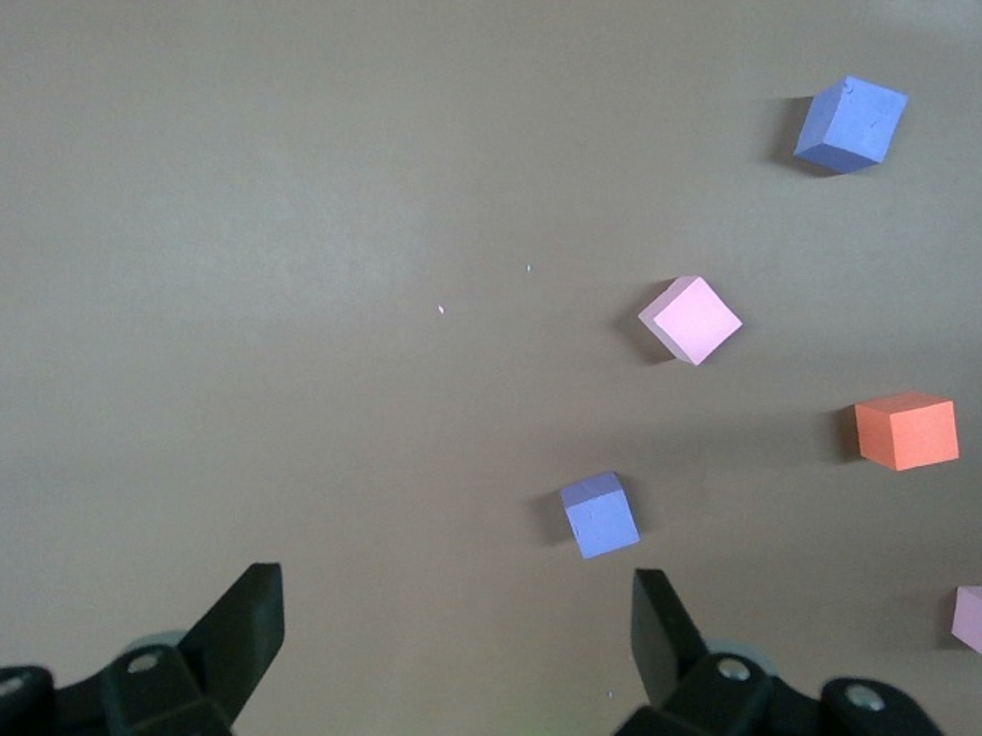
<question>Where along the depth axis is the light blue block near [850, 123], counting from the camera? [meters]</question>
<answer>0.542</answer>
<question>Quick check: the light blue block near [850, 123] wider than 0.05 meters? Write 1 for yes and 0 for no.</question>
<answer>1</answer>
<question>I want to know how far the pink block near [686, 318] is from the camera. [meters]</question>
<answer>0.563</answer>
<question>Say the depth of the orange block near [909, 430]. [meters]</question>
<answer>0.580</answer>
